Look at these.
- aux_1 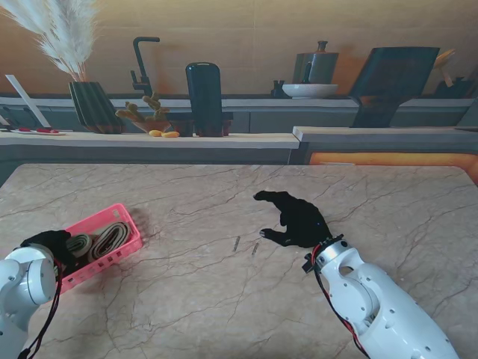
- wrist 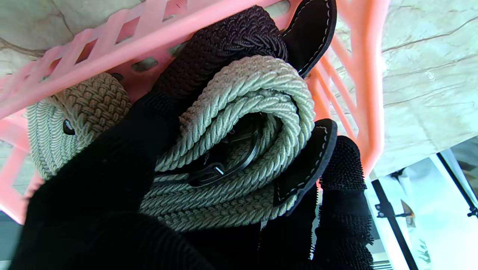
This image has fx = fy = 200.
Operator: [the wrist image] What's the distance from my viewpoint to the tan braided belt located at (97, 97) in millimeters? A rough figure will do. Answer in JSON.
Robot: {"answer_mm": 106}
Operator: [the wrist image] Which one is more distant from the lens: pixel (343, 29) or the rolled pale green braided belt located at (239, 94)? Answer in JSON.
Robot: {"answer": "pixel (343, 29)"}
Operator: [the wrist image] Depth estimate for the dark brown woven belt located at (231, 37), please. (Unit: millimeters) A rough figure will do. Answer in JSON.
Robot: {"answer_mm": 84}
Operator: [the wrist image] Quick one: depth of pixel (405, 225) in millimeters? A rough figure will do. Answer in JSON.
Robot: {"answer_mm": 1244}
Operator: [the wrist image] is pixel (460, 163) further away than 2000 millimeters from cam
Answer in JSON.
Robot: {"answer": false}
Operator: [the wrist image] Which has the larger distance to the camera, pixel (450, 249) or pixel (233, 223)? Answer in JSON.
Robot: {"answer": "pixel (450, 249)"}
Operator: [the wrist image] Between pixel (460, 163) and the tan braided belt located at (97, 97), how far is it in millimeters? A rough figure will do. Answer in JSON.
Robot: {"answer_mm": 1871}
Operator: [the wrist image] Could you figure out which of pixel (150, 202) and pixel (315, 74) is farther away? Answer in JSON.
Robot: {"answer": "pixel (315, 74)"}
